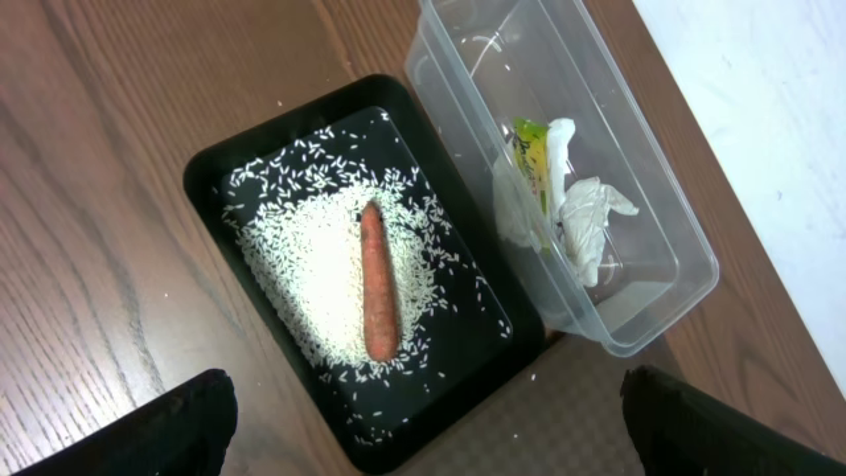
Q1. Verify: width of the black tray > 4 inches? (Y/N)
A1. Y

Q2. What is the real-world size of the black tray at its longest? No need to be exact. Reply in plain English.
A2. It's about 11 inches long.

